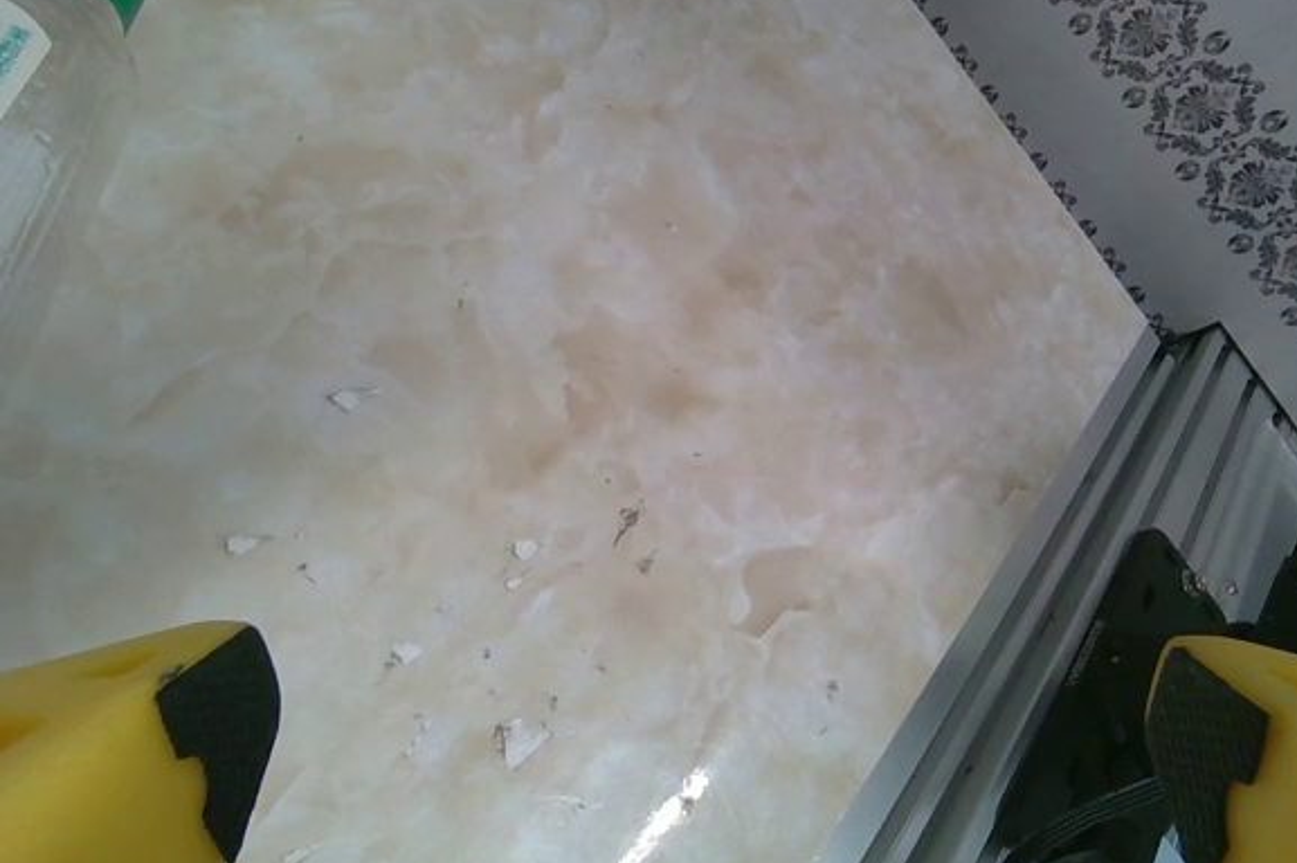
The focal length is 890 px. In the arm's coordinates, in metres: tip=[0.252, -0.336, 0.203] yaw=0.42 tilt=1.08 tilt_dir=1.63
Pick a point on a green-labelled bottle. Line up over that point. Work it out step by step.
Green-labelled bottle: at (57, 7)
Going straight down, the gripper lands at: (320, 771)
Offset right in the picture ≈ -0.108 m
Offset up in the picture ≈ 0.164 m
Picture right, in the arm's axes = (cos(yaw), sin(yaw)) = (cos(0.42), sin(0.42)) = (0.913, 0.408)
Picture up, in the arm's axes = (-sin(yaw), cos(yaw)) = (-0.408, 0.913)
Move = offset right · picture right + offset up · picture up = -0.108 · (0.913, 0.408) + 0.164 · (-0.408, 0.913) = (-0.166, 0.106) m
Goal = tip + move = (0.252, -0.336) + (-0.166, 0.106) = (0.086, -0.230) m
Distance to move = √((-0.166)² + 0.106²) = 0.197 m
Already lined up (within 0.02 m)? 0.197 ≥ 0.02, so no
